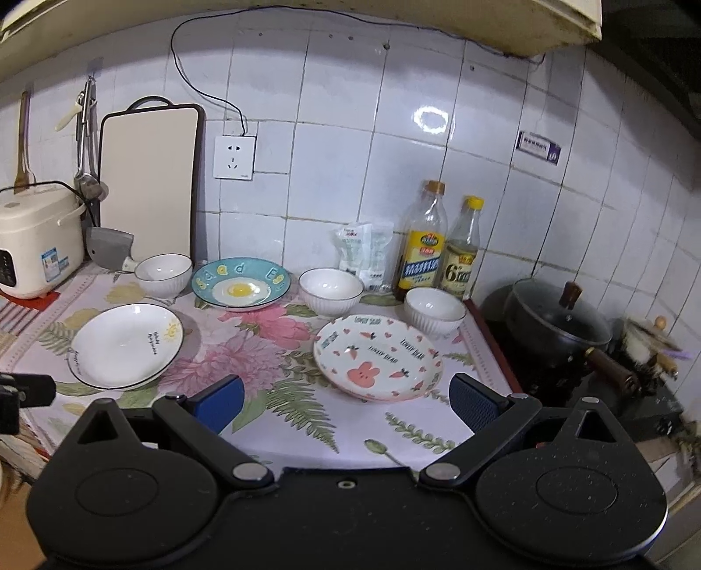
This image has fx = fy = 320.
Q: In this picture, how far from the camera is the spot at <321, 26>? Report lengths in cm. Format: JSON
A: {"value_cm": 45.2}
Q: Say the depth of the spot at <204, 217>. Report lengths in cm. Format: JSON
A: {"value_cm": 66.0}
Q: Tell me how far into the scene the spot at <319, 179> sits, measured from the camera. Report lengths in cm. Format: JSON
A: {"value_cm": 62.3}
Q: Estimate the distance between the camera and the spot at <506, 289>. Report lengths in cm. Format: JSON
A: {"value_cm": 74.6}
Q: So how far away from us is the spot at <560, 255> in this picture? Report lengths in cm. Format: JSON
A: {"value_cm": 69.3}
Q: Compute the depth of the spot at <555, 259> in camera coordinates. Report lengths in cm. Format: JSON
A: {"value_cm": 69.8}
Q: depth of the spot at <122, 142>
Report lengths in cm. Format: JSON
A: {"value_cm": 52.9}
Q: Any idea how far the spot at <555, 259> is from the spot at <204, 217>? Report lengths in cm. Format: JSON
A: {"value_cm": 84.6}
